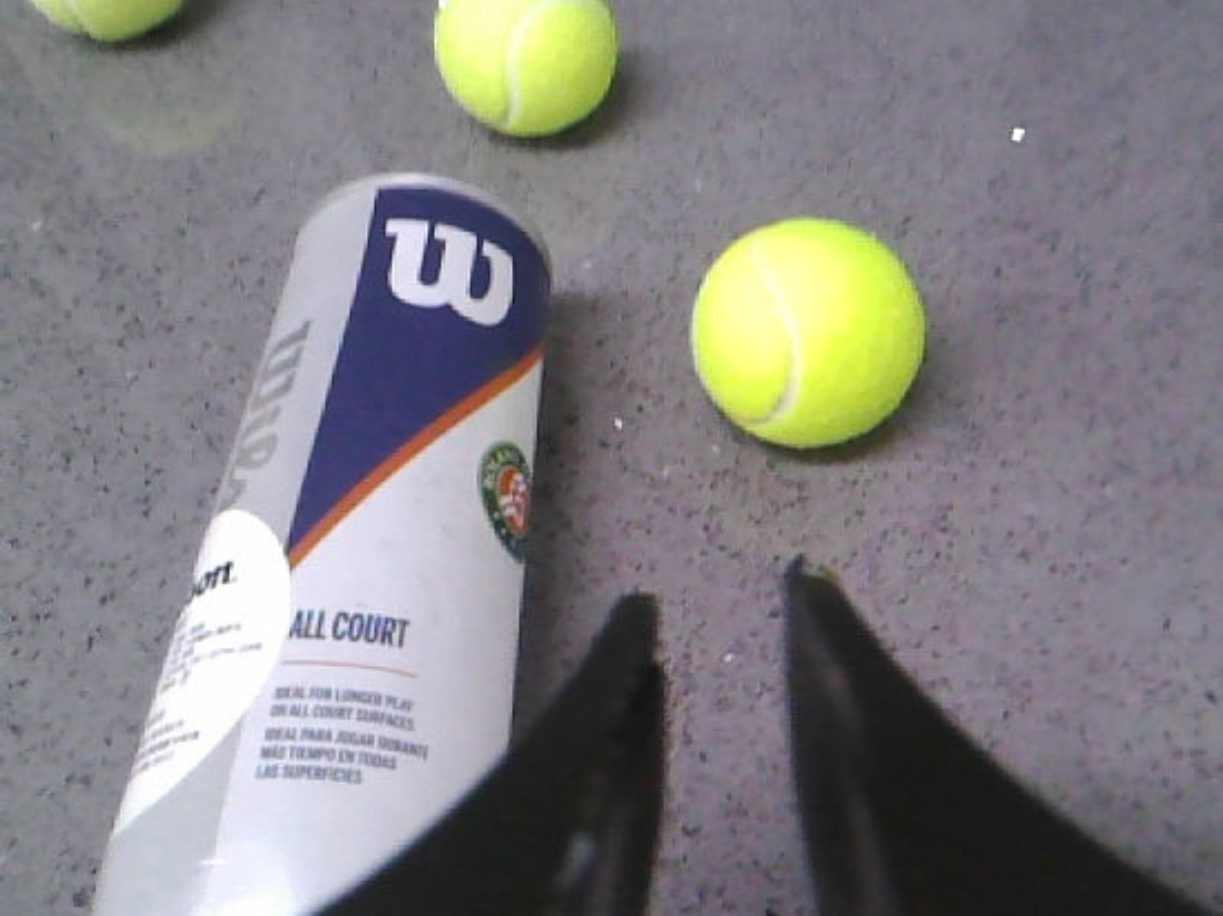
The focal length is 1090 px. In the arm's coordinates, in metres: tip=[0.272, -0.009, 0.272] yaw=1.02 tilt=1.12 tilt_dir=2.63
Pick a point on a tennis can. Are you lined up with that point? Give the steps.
Tennis can: at (355, 547)
Spot straight below the gripper: below the picture
Gap right in the picture ~ -0.079 m
Gap up in the picture ~ 0.069 m
Picture right, in the arm's axes = (cos(yaw), sin(yaw)) = (cos(1.02), sin(1.02)) = (0.523, 0.852)
Picture up, in the arm's axes = (-sin(yaw), cos(yaw)) = (-0.852, 0.523)
Move = gap right * picture right + gap up * picture up = -0.079 * (0.523, 0.852) + 0.069 * (-0.852, 0.523) = (-0.100, -0.031) m
Goal = tip + move = (0.272, -0.009) + (-0.100, -0.031) = (0.172, -0.040) m
Distance to move = sqrt((-0.100)**2 + (-0.031)**2) = 0.105 m
Lined up (within 0.02 m)? 0.105 >= 0.02, so no
